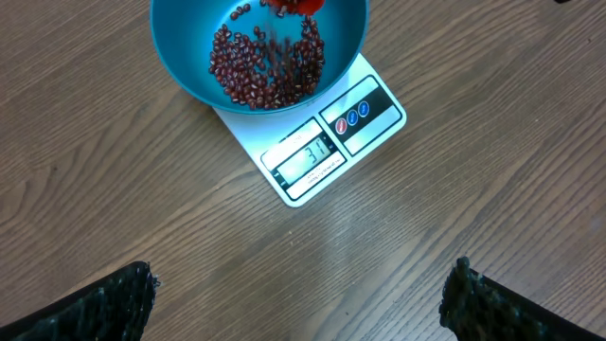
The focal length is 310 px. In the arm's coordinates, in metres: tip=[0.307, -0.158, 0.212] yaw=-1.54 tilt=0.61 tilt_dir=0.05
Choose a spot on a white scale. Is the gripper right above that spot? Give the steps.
White scale: at (306, 142)
Going straight down, the gripper lands at: (304, 238)
Offset right in the image ≈ 0.000 m
Offset up in the image ≈ 0.093 m
Image right, in the arm's axes = (cos(yaw), sin(yaw)) = (cos(-1.54), sin(-1.54)) = (0.031, -1.000)
Image up, in the arm's axes = (-sin(yaw), cos(yaw)) = (1.000, 0.031)
Move = offset right × image right + offset up × image up = 0.000 × (0.031, -1.000) + 0.093 × (1.000, 0.031) = (0.093, 0.003) m
Goal = tip + move = (0.307, -0.158) + (0.093, 0.003) = (0.400, -0.155) m
Length of the move = √(0.093² + 0.003²) = 0.093 m
Lined up (within 0.02 m)? 0.093 ≥ 0.02, so no
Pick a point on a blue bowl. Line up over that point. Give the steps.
Blue bowl: at (186, 20)
Going straight down, the gripper lands at: (304, 238)
Offset right in the image ≈ -0.107 m
Offset up in the image ≈ 0.189 m
Image right, in the arm's axes = (cos(yaw), sin(yaw)) = (cos(-1.54), sin(-1.54)) = (0.031, -1.000)
Image up, in the arm's axes = (-sin(yaw), cos(yaw)) = (1.000, 0.031)
Move = offset right × image right + offset up × image up = -0.107 × (0.031, -1.000) + 0.189 × (1.000, 0.031) = (0.186, 0.113) m
Goal = tip + move = (0.307, -0.158) + (0.186, 0.113) = (0.493, -0.045) m
Length of the move = √(0.186² + 0.113²) = 0.218 m
Lined up already (within 0.02 m)? 0.218 ≥ 0.02, so no
